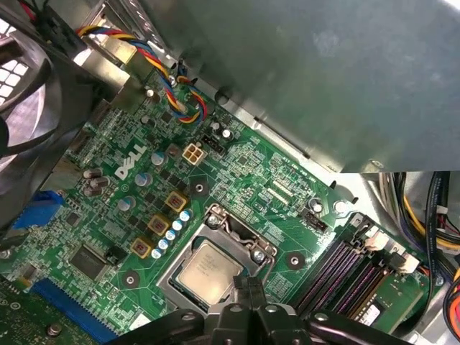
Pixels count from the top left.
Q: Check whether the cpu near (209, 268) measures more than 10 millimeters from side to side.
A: yep
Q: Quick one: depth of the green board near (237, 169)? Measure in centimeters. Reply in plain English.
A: The estimated depth of the green board near (237, 169) from the camera is 18.1 centimeters.
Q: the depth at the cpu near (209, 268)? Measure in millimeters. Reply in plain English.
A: The camera sees the cpu near (209, 268) at a depth of 176 millimeters.
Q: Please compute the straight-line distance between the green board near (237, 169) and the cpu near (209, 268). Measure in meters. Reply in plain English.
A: The green board near (237, 169) and the cpu near (209, 268) are 0.064 meters apart.
